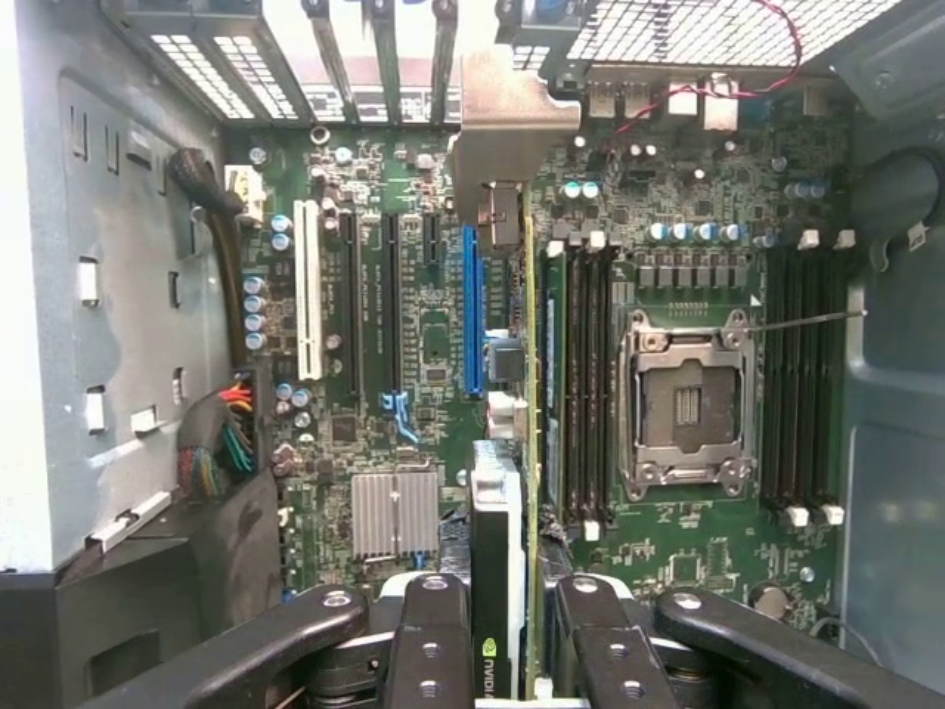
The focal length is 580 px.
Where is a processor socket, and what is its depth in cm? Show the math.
Pixel: (688, 401)
Edges: (686, 327), (688, 484)
Size in the image = √((688 - 686)² + (484 - 327)²) = 157 px
Actual size ≈ 8.5 cm
Distance from the camera = focal length · actual size / size in the image = 580 · 8.5 / 157 = 31.4 cm
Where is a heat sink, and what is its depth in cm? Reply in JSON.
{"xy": [394, 514], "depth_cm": 30.0}
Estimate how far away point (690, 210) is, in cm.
30.6
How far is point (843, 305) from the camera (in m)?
0.317
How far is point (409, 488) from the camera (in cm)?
30.1
